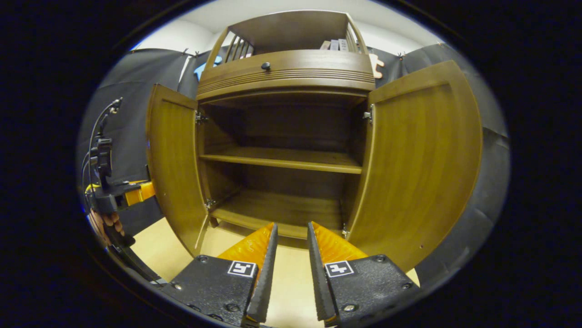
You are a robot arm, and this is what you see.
the brown wooden shoe cabinet at [286, 75] depth: 30.9 cm
farther one between the bottom shelf at [277, 212] and the light wooden floor at [291, 278]: The bottom shelf
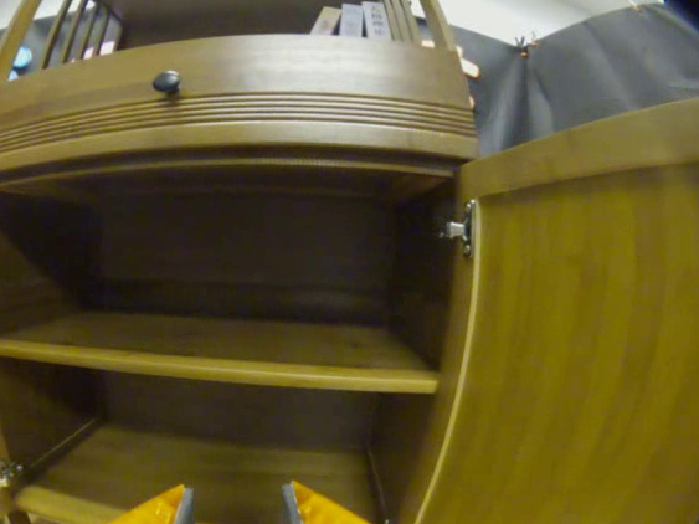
the shoe cabinet at [221, 114] depth: 33.0 cm
farther one between the point at [286, 384] and the point at [572, 288]: The point at [286, 384]
